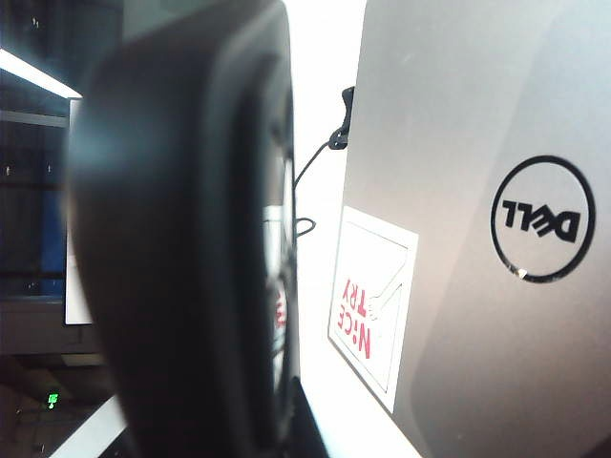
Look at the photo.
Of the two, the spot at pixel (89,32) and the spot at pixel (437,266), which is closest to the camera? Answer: the spot at pixel (437,266)
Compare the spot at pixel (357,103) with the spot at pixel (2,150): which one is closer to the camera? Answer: the spot at pixel (357,103)
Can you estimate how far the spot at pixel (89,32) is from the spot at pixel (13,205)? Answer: 168.0 cm
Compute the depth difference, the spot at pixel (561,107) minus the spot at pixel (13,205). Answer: -378.9 cm
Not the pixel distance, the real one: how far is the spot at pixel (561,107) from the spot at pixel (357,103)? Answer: 15.7 cm
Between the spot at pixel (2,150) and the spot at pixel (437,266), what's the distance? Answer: 468.8 cm
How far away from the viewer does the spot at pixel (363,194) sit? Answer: 25.9 cm
